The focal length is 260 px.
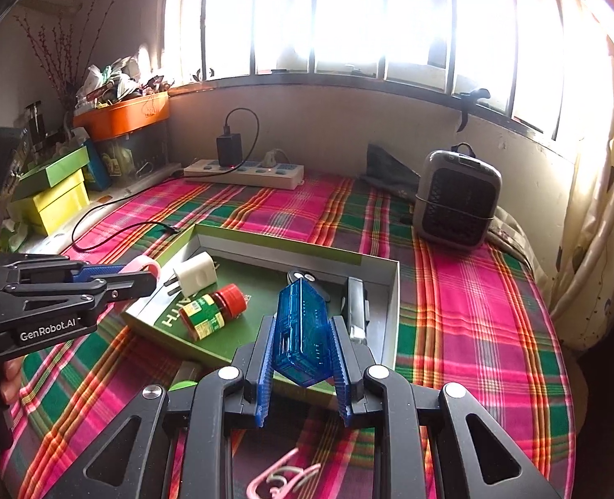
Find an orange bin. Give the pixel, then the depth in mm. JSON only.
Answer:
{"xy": [123, 116], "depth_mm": 401}

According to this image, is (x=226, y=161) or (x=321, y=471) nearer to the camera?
(x=321, y=471)

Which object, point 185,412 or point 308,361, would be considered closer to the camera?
point 185,412

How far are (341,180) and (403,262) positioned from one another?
10.43 inches

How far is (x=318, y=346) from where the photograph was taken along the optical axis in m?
0.101

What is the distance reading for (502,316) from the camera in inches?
9.16

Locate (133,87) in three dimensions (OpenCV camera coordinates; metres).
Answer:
(-0.407, -0.392, 0.409)

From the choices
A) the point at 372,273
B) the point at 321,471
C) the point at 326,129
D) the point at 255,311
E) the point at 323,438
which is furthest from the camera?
the point at 326,129

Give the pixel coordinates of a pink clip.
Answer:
[279, 479]

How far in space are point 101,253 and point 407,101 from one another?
0.595 m

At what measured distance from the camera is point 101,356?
0.563ft

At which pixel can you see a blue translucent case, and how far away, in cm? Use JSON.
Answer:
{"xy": [302, 326], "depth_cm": 10.3}

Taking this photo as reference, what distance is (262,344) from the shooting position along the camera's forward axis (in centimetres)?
9.0

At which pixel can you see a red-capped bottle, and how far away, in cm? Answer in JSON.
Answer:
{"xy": [212, 311], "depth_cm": 19.5}

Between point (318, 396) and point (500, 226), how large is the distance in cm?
42.4

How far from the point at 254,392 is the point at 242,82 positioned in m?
0.606

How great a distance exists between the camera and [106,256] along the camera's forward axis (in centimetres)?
29.2

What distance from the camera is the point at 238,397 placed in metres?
0.067

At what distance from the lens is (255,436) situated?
0.469 ft

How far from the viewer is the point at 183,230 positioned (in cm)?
34.7

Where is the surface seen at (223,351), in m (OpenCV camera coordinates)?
(-0.071, 0.086, 0.197)
